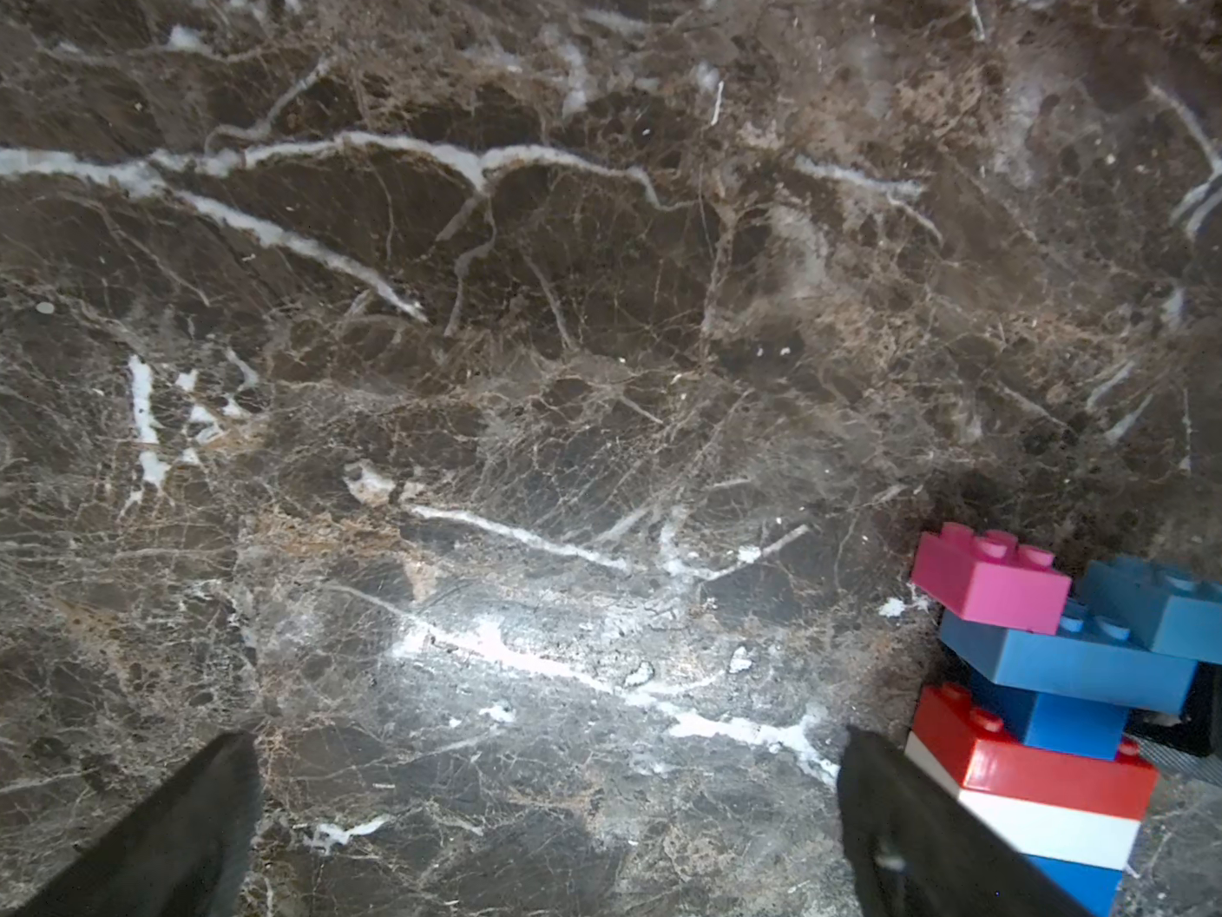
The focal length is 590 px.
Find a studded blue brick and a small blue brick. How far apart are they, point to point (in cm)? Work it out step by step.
Studded blue brick: at (1192, 617), depth ≈ 17.8 cm
Small blue brick: at (1087, 661), depth ≈ 18.6 cm
Gap across the image ≈ 2.9 cm
Depth gap = 18.6 - 17.8 = 0.8 cm
Total distance = sqrt(gap across the image^2 + depth gap^2) = sqrt(2.9^2 + 0.8^2) = 3.0 cm
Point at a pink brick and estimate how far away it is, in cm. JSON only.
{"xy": [989, 577], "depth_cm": 18.8}
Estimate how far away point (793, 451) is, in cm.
21.2
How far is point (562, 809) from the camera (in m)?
0.23
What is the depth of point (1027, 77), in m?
0.20
